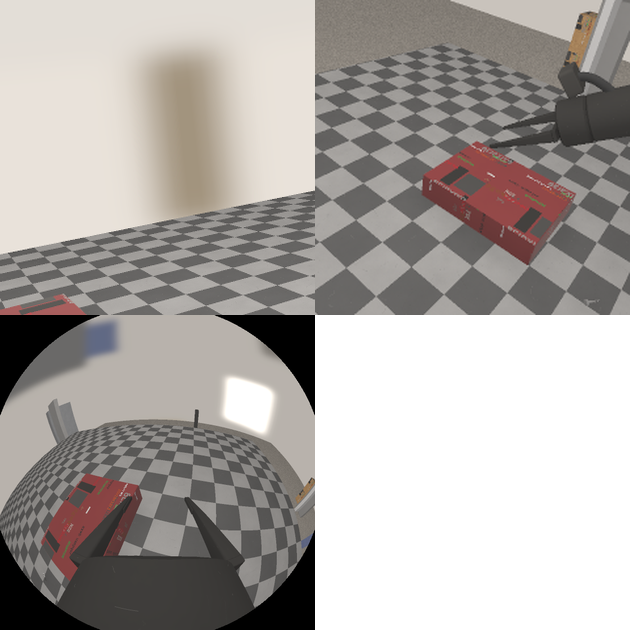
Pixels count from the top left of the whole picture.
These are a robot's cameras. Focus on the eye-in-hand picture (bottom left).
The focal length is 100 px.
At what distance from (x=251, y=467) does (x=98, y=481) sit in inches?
16.07

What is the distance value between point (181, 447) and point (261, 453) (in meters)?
0.393

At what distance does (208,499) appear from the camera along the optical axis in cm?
17.6

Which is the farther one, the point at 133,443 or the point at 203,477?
the point at 133,443

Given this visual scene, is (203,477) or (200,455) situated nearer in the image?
(203,477)

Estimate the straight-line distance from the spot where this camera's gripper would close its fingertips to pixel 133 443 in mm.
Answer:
277

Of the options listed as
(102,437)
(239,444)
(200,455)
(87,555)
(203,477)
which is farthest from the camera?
(102,437)

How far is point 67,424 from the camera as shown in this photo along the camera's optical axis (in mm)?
1268

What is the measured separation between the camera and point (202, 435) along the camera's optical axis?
393 millimetres

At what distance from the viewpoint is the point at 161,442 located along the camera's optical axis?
353 millimetres

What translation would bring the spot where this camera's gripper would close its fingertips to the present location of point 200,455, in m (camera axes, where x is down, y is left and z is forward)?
(-0.086, -0.124, 0.143)

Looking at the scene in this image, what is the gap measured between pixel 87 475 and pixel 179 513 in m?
0.196

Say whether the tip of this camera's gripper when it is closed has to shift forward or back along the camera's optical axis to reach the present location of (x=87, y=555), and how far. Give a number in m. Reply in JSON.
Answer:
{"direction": "back", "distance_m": 0.104}

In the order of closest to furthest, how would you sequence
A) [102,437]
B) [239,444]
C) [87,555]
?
1. [87,555]
2. [239,444]
3. [102,437]

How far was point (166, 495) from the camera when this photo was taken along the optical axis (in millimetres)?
190

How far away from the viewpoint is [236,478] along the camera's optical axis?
205 mm

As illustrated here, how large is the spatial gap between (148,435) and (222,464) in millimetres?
299

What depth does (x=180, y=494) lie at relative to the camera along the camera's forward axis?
0.190 metres

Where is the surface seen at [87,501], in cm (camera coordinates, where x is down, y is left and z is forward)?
(4.7, 11.3, 13.8)

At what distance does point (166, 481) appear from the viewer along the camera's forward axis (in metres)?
0.217

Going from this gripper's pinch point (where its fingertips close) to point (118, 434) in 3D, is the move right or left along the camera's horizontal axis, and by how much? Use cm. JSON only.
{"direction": "left", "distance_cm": 18.6}

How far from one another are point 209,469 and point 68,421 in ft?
7.393

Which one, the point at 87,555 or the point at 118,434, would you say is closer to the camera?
the point at 87,555

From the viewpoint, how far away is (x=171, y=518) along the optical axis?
156 millimetres

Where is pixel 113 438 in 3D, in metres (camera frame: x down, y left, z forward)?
(-0.153, 0.196, 0.424)

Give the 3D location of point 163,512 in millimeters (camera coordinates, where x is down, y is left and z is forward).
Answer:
(66, -10, 166)

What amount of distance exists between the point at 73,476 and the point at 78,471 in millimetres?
25
